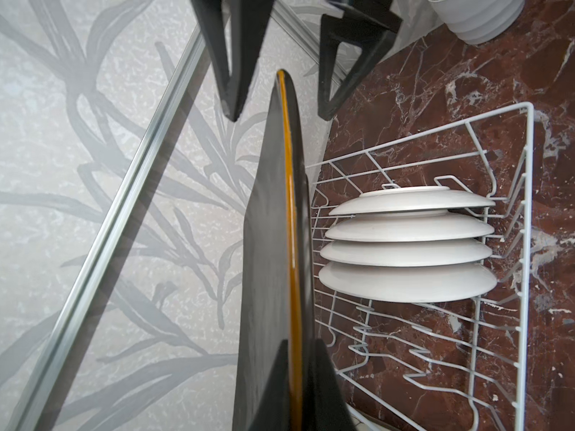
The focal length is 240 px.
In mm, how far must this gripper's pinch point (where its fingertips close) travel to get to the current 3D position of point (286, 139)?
77

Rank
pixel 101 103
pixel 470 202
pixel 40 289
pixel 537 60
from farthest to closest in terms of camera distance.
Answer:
1. pixel 101 103
2. pixel 40 289
3. pixel 537 60
4. pixel 470 202

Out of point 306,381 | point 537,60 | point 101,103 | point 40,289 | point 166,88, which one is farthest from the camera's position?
point 166,88

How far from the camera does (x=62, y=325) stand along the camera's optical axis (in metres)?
0.385

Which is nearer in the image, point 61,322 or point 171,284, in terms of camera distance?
point 61,322

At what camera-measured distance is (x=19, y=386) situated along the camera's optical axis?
388 mm

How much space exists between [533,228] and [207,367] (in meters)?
0.611

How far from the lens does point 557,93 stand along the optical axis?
0.973 ft

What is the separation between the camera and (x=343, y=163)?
0.609m

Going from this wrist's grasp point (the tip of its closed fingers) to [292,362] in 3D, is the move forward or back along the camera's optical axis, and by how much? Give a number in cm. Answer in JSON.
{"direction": "back", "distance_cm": 2.6}

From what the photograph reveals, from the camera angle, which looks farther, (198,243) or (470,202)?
(198,243)

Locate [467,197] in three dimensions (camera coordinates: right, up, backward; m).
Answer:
(0.182, 0.017, -0.231)

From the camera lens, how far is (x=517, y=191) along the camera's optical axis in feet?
0.960

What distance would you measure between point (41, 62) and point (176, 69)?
0.197m

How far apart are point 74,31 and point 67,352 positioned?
0.493m

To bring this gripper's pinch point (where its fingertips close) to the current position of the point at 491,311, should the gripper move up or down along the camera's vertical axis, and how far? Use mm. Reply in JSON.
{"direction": "down", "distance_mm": 60}

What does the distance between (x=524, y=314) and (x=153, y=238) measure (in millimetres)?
548

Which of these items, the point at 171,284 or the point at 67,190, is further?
the point at 171,284

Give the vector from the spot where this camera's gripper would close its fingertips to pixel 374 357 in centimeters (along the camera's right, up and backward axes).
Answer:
(13.4, -16.1, -28.3)

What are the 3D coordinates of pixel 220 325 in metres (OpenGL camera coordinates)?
(-0.146, -0.230, -0.554)

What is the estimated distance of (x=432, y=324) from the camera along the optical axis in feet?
1.073

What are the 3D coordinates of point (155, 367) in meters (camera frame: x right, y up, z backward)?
(-0.250, -0.273, -0.484)

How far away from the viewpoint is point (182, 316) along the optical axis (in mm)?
514

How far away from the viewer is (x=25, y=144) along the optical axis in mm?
405

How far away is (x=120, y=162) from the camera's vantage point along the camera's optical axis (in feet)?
1.543

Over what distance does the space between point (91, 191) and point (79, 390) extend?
0.308 metres

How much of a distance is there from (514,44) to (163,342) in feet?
2.585
